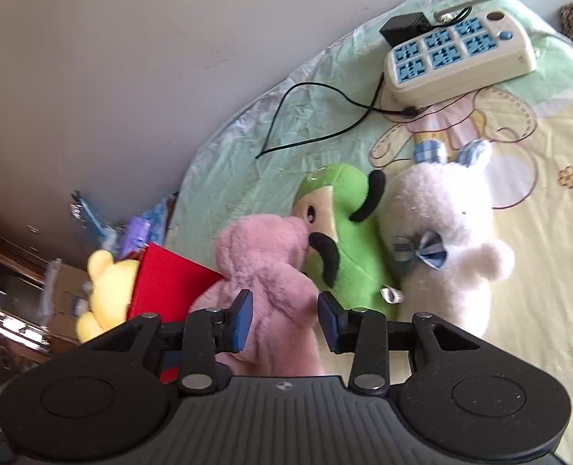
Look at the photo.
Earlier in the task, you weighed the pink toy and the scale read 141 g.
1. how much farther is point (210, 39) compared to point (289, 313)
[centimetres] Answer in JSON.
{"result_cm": 28.7}
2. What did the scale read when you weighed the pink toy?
141 g
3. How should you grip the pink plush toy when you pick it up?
Close your fingers gently around its soft body and lift it slowly.
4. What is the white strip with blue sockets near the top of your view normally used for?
Powering several electrical devices
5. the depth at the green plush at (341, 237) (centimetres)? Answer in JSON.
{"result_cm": 18.6}
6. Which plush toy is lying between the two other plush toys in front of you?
The green one
